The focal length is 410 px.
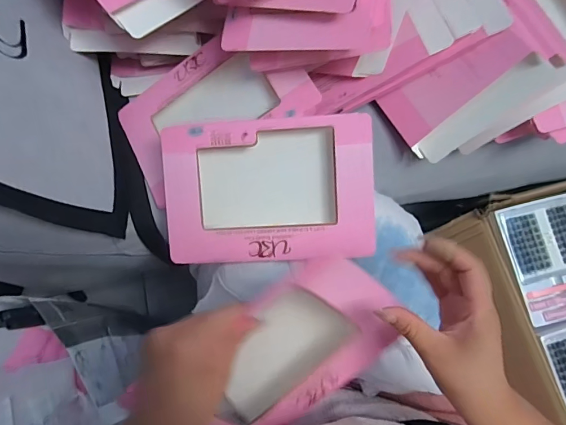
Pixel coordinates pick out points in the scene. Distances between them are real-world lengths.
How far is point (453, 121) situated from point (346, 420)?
0.356 meters

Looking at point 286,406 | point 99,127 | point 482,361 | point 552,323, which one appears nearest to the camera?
point 482,361

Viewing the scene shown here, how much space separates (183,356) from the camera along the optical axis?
283 millimetres

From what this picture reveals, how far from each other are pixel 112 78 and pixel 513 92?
1.711 feet

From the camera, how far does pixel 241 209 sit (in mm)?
472

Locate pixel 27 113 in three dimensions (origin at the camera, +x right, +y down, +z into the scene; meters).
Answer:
(-0.256, -0.099, 0.410)

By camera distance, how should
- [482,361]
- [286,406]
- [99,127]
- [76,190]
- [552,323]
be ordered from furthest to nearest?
1. [552,323]
2. [99,127]
3. [76,190]
4. [286,406]
5. [482,361]

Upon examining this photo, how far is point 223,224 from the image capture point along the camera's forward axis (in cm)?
47.3

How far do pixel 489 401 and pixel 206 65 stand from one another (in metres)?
0.462

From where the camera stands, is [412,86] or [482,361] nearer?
[482,361]

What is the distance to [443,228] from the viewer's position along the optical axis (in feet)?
2.166

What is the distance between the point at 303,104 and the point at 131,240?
27.5 cm

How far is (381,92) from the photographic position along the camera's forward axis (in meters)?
0.481

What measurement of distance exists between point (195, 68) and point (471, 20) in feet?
1.087

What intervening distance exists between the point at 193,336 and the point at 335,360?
0.162 metres

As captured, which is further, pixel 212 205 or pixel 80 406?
pixel 80 406

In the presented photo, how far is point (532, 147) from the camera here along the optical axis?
559 mm

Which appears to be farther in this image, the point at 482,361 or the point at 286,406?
the point at 286,406

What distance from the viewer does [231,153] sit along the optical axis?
1.522 ft

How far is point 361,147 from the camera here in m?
0.445

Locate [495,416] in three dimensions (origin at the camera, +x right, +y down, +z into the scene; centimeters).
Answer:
(15.2, 14.6, 29.4)

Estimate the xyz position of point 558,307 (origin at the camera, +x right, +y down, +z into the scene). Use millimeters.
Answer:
(400, 138, 596)

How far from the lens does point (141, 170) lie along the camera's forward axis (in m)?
0.522
